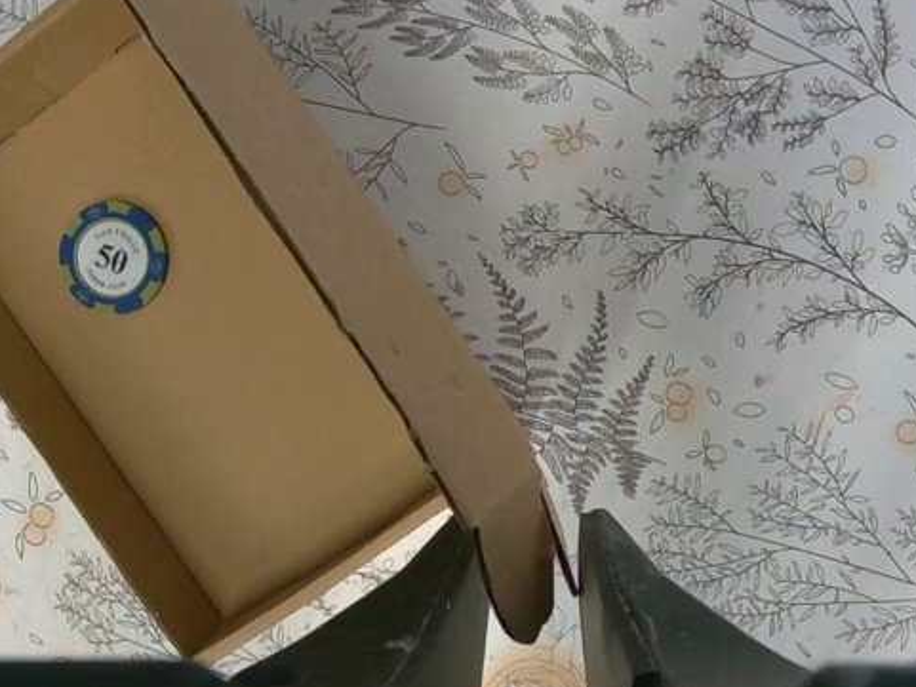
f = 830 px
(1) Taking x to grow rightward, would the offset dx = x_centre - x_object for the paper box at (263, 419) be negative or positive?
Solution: positive
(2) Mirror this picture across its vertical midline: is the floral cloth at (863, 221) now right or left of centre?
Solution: left
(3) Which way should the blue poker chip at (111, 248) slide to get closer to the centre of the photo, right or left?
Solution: right
